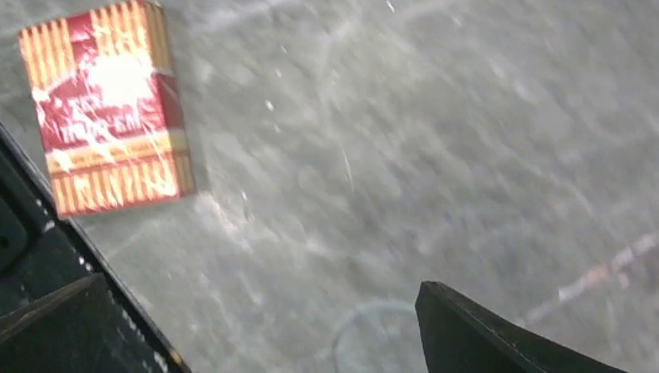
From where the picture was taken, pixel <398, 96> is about 9.7 in away.
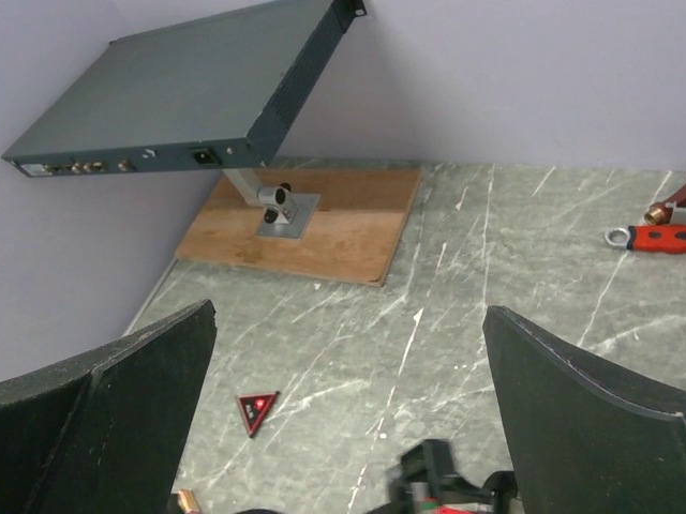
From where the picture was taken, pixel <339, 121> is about 31.9 in away.
